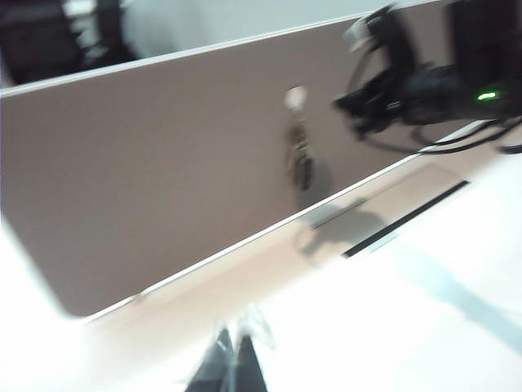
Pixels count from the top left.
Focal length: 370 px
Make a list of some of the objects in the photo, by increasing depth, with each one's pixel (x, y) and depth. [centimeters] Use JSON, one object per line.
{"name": "gray desk divider panel", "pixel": [114, 184], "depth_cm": 44.8}
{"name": "bunch of keys", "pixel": [301, 158], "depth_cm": 62.3}

